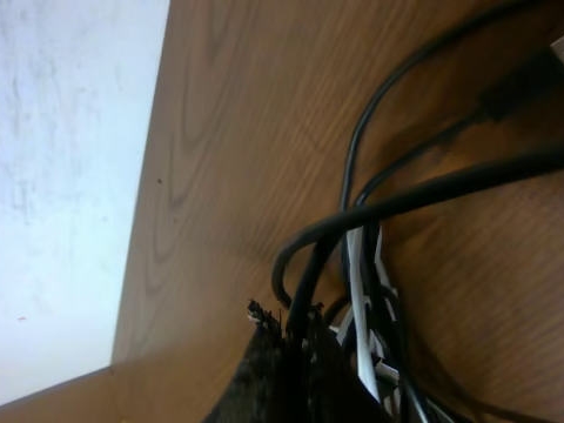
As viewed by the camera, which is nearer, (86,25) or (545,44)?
(545,44)

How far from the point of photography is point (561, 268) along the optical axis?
0.477 feet

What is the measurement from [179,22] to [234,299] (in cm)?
27.6

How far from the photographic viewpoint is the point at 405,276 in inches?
7.99

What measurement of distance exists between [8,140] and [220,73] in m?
0.257

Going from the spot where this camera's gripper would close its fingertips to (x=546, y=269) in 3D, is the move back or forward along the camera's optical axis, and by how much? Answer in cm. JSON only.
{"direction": "forward", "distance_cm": 5.4}

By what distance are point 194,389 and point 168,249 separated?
18.1 cm

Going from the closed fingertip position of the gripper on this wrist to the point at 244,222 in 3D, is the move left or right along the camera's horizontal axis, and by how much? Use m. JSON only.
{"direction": "left", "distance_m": 0.032}

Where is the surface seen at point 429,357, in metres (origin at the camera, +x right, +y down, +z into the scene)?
(0.077, 0.077, 0.199)

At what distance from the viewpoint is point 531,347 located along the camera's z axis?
6.20 inches

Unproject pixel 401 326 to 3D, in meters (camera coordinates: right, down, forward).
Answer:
(0.063, 0.060, 0.200)

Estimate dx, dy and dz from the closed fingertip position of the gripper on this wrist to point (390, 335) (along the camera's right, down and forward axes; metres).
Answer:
(0.054, 0.028, 0.095)

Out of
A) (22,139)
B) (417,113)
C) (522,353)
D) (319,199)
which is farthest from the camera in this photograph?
(22,139)

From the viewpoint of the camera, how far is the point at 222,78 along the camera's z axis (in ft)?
1.063

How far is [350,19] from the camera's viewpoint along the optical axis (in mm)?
209

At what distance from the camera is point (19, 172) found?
1.447 feet

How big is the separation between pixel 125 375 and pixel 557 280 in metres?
0.856

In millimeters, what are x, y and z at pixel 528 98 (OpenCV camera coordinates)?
(95, -44, 145)

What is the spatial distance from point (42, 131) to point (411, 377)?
43.4 centimetres

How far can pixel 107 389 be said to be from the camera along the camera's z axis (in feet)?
3.035

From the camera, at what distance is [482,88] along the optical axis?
0.158 metres

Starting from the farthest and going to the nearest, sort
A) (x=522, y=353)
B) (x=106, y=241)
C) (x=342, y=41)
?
1. (x=106, y=241)
2. (x=342, y=41)
3. (x=522, y=353)

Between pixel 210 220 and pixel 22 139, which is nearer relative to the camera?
pixel 210 220

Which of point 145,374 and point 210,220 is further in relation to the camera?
point 145,374

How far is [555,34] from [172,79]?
0.353m

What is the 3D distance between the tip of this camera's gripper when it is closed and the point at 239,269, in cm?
25.6

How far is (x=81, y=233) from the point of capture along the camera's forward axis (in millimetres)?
562
